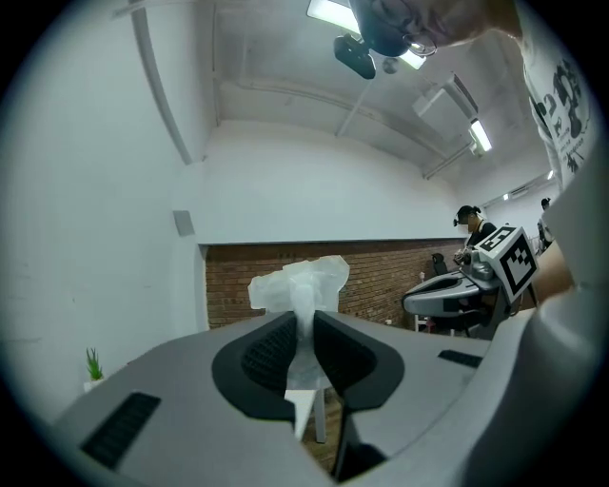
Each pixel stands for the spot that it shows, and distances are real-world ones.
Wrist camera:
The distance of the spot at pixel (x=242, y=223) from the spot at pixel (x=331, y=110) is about 205 cm.
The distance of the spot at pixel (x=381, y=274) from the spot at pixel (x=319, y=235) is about 107 cm.
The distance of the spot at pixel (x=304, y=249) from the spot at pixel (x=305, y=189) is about 72 cm.
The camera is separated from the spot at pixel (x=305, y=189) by 168 cm.
